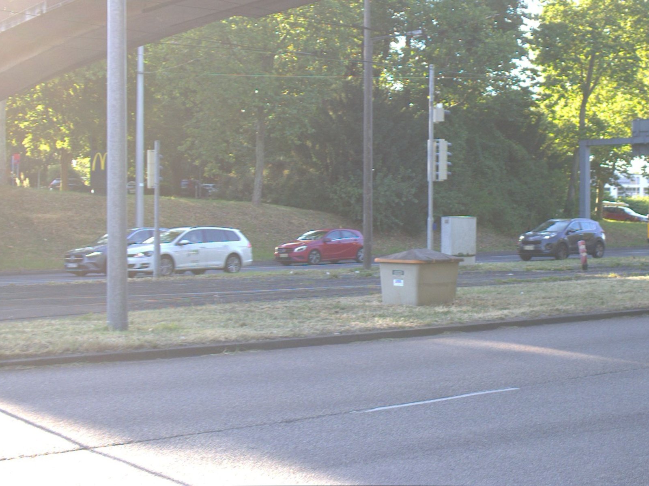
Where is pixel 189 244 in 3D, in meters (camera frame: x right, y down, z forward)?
(-3.90, 0.05, 40.28)

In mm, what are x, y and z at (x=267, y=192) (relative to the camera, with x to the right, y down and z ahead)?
(-2667, -2348, 65474)

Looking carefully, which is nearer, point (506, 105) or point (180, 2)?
point (180, 2)

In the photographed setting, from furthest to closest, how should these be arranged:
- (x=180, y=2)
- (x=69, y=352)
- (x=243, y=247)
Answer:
(x=243, y=247), (x=180, y=2), (x=69, y=352)

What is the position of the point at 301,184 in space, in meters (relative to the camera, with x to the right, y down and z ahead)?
(-1.13, -2.93, 69.93)

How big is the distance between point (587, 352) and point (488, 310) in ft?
16.1

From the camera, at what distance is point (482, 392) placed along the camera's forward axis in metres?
12.6

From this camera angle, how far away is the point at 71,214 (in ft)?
190

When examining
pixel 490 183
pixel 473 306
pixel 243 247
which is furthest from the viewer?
pixel 490 183

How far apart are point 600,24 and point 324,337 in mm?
64108

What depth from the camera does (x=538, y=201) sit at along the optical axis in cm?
7705

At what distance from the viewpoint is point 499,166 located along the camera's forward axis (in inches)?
2972

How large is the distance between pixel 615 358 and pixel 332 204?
52978 mm

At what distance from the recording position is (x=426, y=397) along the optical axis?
40.4 feet

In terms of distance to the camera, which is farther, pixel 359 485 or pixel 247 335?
pixel 247 335

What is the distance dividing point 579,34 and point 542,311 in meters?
58.3

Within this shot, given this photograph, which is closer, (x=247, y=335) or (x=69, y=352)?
(x=69, y=352)

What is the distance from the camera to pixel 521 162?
7946 centimetres

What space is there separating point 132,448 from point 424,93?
223 feet

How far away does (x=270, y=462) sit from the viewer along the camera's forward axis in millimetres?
8959

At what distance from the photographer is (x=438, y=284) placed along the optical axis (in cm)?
2281

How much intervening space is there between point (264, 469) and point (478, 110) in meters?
63.9

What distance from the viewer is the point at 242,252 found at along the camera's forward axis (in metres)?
41.6
